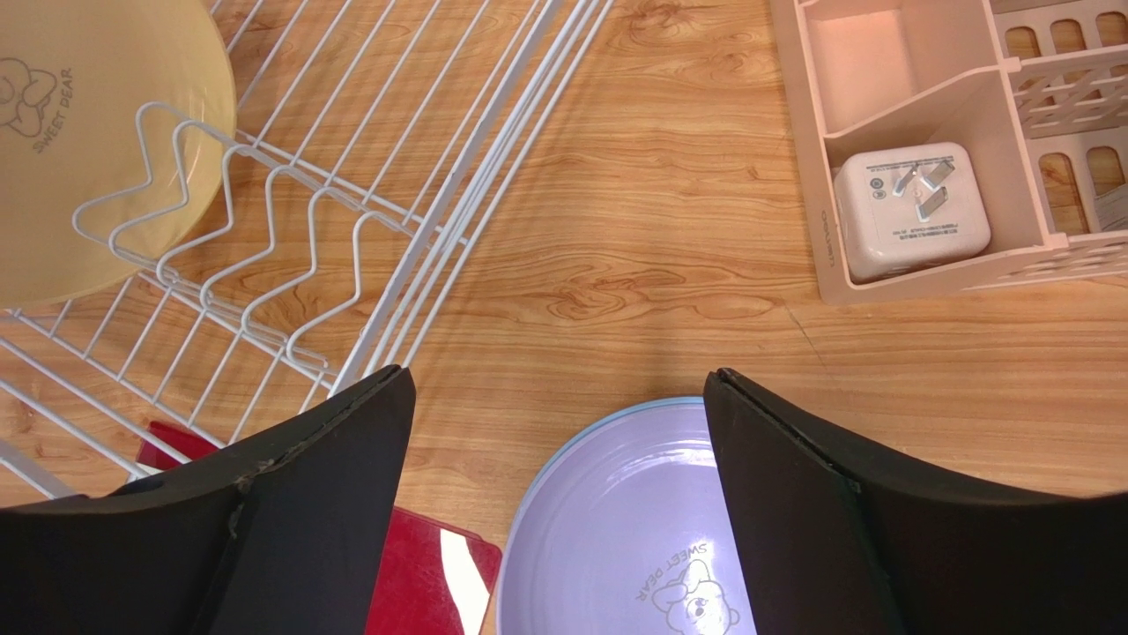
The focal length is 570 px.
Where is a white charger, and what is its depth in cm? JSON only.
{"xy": [906, 188], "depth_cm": 26.6}
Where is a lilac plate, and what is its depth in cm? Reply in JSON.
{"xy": [620, 565], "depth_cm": 29.8}
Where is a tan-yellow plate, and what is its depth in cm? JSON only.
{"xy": [100, 58], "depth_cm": 29.2}
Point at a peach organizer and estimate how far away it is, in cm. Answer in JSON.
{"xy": [906, 76], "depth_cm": 31.1}
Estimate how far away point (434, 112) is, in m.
0.378
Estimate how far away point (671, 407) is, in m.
0.294
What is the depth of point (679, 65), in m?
0.360
